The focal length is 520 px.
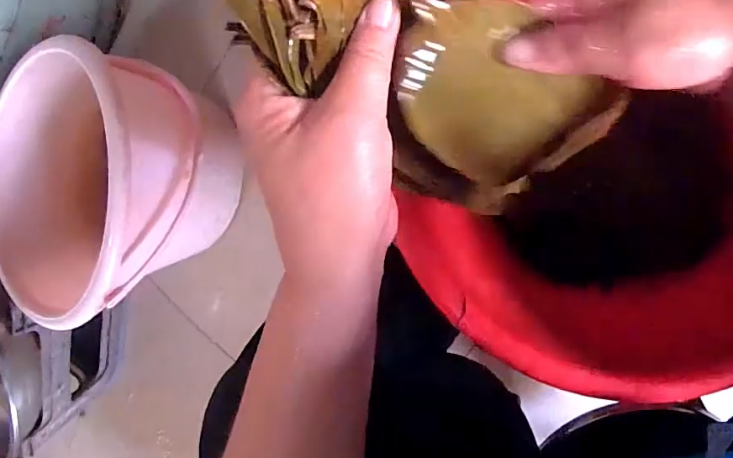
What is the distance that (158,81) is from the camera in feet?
2.019

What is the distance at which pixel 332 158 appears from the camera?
0.195 meters

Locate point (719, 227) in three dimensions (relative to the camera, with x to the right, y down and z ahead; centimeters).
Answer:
(37.4, -0.6, 46.3)

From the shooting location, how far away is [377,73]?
197mm

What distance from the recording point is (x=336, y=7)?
0.188 m

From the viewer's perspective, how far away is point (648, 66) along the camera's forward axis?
183mm

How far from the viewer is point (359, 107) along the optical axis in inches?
7.63

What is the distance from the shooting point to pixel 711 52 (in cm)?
17.3

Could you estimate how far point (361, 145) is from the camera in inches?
7.77

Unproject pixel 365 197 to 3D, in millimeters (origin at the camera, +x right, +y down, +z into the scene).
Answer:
(0, -12, 204)

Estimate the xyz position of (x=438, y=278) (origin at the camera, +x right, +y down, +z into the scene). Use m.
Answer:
(0.051, 0.036, 0.369)

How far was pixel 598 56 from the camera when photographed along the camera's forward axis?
19.0 centimetres

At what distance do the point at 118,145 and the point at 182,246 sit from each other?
0.600ft
